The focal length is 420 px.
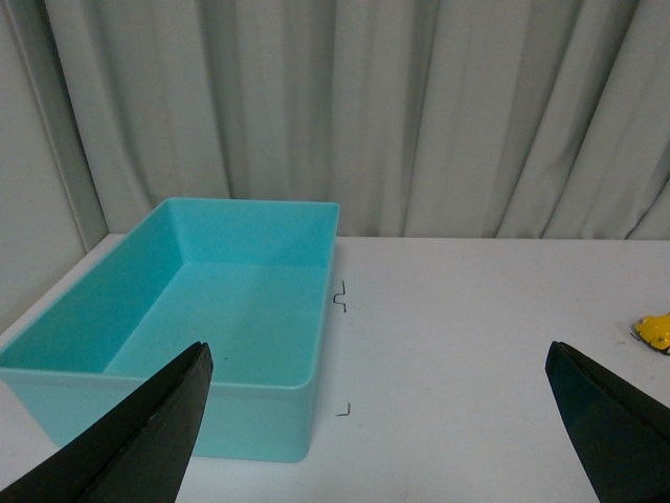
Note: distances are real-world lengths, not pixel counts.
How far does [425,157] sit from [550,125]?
0.563 feet

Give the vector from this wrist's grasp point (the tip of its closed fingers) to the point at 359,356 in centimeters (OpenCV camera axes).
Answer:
(1.8, 8.7, 35.7)

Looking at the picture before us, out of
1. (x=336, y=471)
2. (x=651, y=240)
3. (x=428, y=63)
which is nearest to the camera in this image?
(x=336, y=471)

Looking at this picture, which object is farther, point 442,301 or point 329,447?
point 442,301

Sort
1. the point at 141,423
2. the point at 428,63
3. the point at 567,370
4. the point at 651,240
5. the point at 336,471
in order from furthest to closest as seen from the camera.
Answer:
the point at 651,240
the point at 428,63
the point at 336,471
the point at 567,370
the point at 141,423

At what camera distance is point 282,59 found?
518 mm

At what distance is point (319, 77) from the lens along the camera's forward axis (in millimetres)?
547

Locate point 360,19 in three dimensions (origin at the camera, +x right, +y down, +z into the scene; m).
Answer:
(0.031, -0.282, 0.492)

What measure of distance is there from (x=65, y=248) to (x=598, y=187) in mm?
775

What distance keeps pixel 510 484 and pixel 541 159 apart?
0.439 m

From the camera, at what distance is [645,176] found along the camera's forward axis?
0.592 meters

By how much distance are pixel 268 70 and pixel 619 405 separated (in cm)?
53.7

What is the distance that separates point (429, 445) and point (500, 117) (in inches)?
16.71

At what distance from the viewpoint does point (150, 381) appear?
8.3 cm

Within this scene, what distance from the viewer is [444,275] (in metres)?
0.616

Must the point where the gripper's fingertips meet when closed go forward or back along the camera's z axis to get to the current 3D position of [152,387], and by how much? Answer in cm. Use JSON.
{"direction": "back", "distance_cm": 2.1}

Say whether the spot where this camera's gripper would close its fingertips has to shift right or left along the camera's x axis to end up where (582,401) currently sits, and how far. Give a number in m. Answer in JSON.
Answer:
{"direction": "right", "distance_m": 0.044}

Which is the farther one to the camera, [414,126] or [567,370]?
[414,126]

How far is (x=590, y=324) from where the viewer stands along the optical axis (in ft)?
1.686

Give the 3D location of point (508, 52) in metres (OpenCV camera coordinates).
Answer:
(0.216, -0.255, 0.516)

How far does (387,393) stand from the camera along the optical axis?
415mm

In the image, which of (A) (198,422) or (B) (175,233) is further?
(B) (175,233)

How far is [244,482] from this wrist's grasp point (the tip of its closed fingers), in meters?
0.295

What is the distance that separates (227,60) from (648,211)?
26.06 inches

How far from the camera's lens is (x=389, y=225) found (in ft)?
2.120

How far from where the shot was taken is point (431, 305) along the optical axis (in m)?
0.546

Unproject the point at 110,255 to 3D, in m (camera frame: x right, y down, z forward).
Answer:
(-0.237, -0.003, 0.439)
